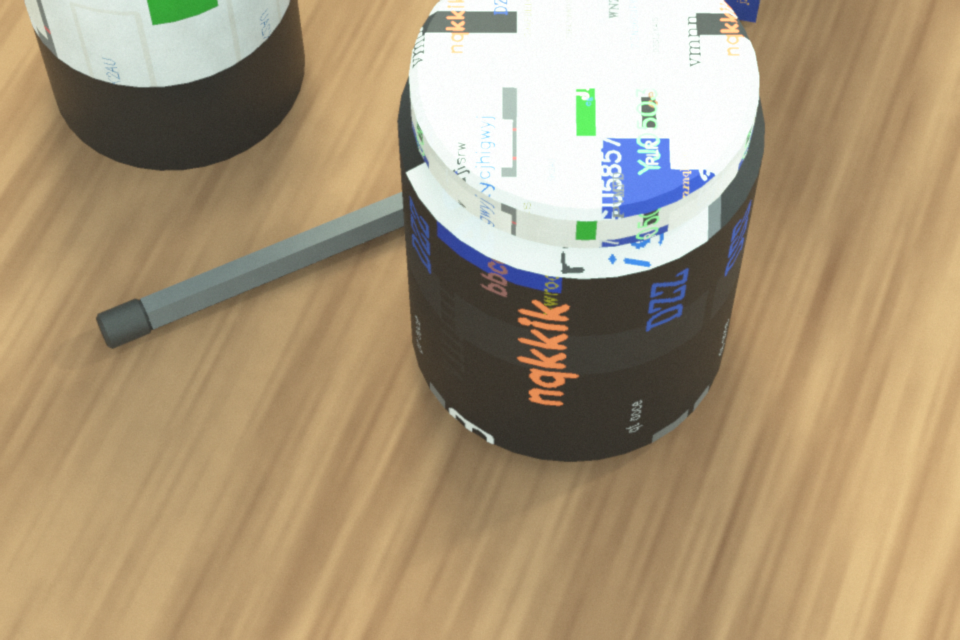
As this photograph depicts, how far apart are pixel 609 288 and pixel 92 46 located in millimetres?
171

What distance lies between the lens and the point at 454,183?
1.457 ft

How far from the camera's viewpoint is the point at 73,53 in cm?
54.4

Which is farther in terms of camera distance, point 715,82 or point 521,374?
point 521,374

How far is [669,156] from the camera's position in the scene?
0.440 meters

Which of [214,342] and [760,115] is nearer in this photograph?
[760,115]

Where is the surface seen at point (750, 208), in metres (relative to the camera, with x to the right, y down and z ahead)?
(0.064, -0.026, 0.472)

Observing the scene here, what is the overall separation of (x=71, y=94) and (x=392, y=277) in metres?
0.105

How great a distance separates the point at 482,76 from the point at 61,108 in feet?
0.597

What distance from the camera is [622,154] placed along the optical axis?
0.440 m

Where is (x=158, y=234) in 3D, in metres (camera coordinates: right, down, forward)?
(-0.092, -0.024, 0.570)

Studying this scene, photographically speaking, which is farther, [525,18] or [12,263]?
[12,263]

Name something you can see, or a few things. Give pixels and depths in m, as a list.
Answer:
- pencil (249,272): 0.552 m

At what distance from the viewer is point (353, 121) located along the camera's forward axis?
590 mm

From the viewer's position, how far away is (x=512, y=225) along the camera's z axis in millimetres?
442

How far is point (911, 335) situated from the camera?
1.810 feet

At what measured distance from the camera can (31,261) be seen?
0.566 metres

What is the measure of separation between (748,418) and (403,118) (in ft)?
0.447
